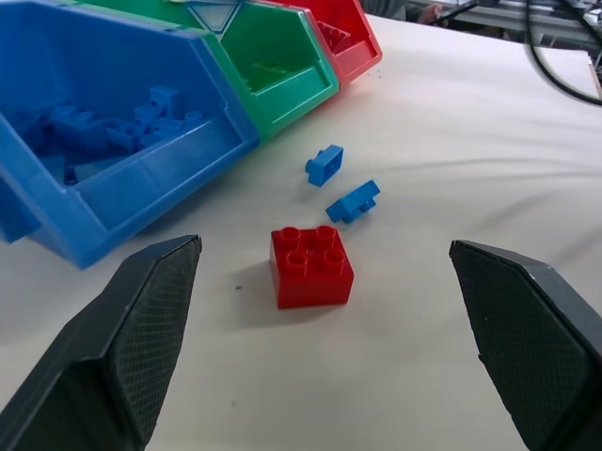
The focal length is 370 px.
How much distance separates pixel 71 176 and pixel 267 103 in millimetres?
120

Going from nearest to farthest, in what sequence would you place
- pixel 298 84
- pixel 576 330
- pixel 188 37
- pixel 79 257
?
pixel 576 330 → pixel 79 257 → pixel 188 37 → pixel 298 84

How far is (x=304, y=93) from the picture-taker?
0.877 ft

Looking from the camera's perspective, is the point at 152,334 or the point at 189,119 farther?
the point at 189,119

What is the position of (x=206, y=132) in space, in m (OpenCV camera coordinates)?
(-0.048, -0.049, 0.191)

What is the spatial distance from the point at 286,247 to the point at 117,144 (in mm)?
145

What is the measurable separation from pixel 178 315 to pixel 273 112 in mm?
180

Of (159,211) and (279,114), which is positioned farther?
(279,114)

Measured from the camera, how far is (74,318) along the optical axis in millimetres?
63

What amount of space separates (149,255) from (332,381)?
0.288 ft

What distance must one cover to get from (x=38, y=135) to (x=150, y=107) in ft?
0.242

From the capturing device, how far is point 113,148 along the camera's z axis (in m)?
0.233

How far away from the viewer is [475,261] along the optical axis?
91 mm

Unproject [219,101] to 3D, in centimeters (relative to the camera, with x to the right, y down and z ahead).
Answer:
(-4.5, -7.0, 20.7)

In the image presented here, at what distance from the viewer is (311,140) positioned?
280 mm

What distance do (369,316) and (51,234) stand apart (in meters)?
0.128

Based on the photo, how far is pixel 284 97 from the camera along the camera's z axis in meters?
0.250

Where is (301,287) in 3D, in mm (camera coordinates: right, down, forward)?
(0, 25, 154)

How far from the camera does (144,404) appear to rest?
0.220ft

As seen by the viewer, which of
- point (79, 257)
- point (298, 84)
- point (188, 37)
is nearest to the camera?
point (79, 257)

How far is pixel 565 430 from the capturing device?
0.062 meters

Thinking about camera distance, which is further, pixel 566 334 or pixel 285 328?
pixel 285 328

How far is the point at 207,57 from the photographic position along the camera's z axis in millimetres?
202
